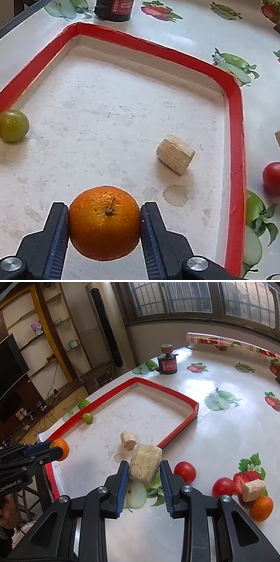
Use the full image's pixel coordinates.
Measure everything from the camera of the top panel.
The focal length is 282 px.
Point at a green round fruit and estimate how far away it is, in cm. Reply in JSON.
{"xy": [12, 126], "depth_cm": 21.2}
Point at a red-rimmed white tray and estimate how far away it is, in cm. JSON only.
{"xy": [234, 131], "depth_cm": 25.6}
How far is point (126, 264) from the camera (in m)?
0.173
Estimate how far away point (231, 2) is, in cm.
58.8
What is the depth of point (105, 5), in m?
0.387
